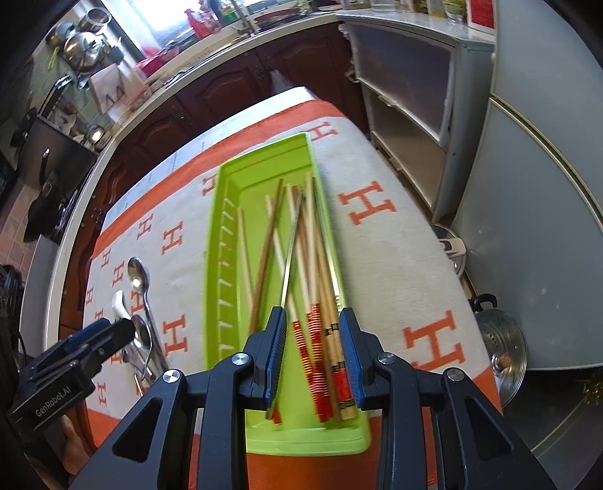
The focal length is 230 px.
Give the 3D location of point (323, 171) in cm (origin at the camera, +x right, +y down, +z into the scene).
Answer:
(1.4, -10.4, 26.1)

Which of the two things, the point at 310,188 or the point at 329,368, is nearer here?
the point at 329,368

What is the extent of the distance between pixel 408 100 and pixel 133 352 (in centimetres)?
87.9

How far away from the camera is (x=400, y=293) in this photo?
0.18m

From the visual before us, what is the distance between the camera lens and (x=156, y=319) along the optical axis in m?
0.25

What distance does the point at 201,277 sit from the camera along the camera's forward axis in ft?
0.83

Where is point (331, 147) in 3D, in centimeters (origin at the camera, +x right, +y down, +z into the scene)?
(2.6, -14.5, 27.5)

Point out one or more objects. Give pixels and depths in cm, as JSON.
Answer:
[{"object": "green tray", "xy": [222, 242], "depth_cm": 22.3}, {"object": "chopsticks", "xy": [302, 264], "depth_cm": 20.9}]

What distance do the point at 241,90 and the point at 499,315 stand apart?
46.10 inches

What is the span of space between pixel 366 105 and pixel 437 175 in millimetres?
538

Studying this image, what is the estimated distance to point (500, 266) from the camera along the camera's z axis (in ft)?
1.55

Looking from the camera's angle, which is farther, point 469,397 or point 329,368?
point 329,368

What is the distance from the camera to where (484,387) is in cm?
12.5

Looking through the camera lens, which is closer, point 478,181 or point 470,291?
point 478,181

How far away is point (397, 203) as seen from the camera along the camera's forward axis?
0.22 meters

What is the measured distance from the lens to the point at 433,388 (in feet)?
0.21

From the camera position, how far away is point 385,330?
0.17 meters

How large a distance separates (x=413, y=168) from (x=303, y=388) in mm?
875
